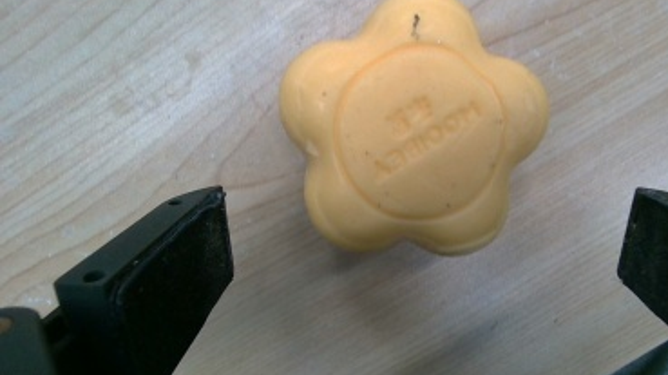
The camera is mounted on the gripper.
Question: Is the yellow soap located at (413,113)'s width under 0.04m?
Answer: No

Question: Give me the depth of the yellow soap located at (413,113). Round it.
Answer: 0.09m

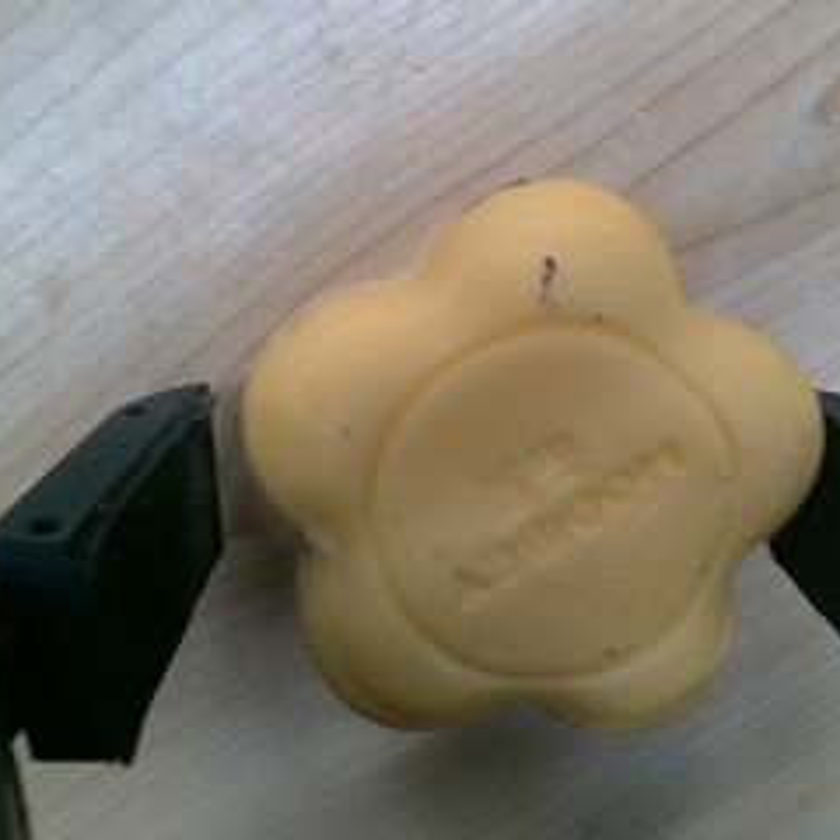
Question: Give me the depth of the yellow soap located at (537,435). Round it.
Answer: 0.07m

